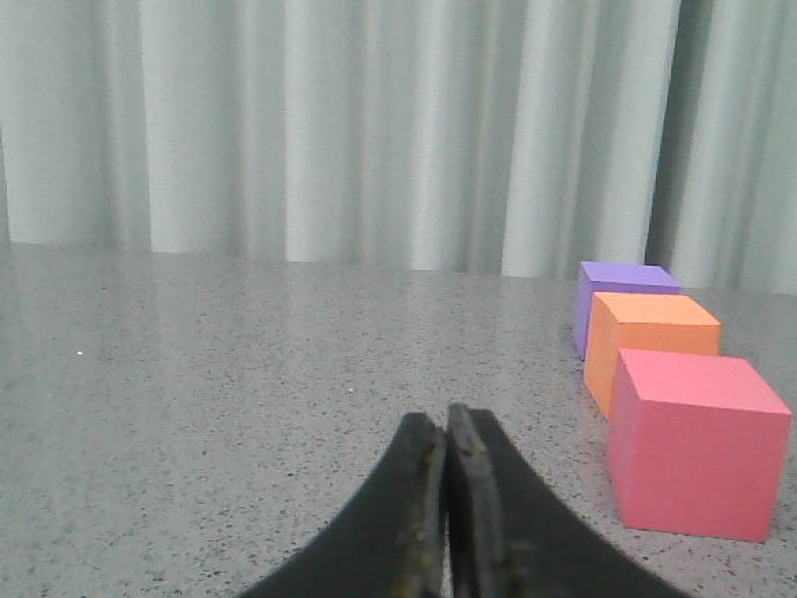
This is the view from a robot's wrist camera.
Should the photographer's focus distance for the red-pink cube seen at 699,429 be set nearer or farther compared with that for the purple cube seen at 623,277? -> nearer
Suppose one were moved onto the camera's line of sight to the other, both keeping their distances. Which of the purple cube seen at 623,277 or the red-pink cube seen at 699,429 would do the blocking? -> the red-pink cube
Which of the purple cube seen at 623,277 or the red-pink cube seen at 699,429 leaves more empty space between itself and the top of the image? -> the red-pink cube
